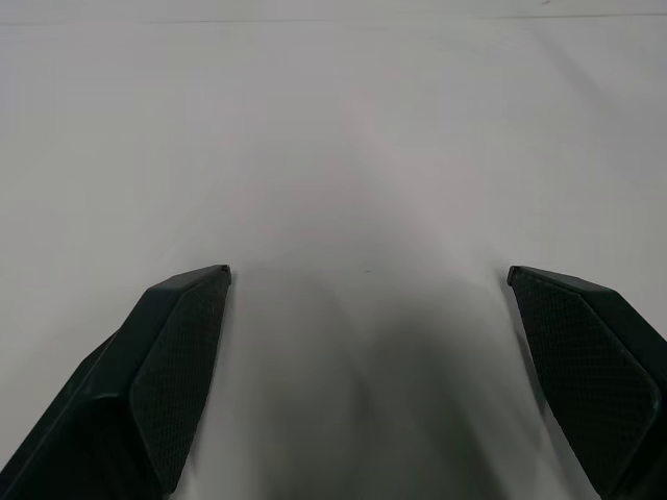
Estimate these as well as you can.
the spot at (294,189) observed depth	126 mm
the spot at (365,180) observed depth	131 mm
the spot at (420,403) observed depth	89 mm
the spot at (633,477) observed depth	61 mm
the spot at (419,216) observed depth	122 mm
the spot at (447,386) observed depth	91 mm
